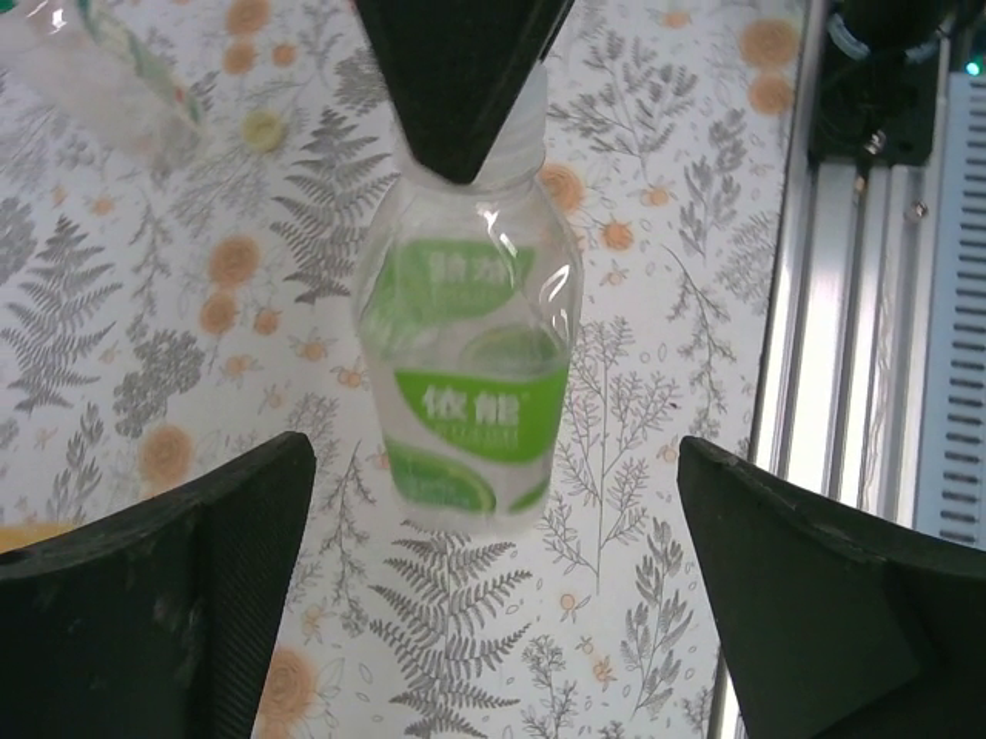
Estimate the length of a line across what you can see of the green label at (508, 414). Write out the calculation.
Physical size: about 3.8 cm
Opposite edges: (419, 418), (559, 413)
Apparent size = sqrt((559 - 419)^2 + (418 - 413)^2) = 140 px
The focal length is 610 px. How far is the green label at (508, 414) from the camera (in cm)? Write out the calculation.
Distance from the camera = focal length * physical size / apparent size = 610 * 3.8 / 140 = 16.6 cm
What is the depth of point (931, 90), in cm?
38.0
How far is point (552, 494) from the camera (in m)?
0.373
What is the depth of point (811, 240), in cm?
38.1
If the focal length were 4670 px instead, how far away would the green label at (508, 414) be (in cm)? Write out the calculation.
Distance from the camera = focal length * physical size / apparent size = 4670 * 3.8 / 140 = 126.8 cm
